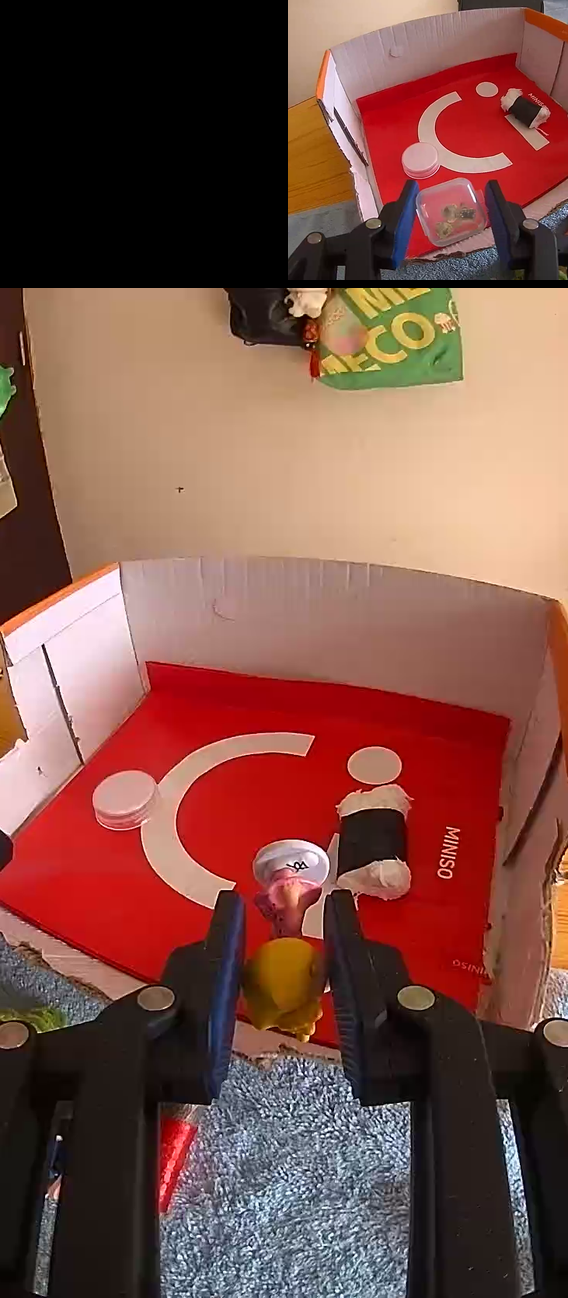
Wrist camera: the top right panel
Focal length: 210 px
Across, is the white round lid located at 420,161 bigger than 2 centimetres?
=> yep
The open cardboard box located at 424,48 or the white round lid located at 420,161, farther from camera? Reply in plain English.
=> The open cardboard box is further away.
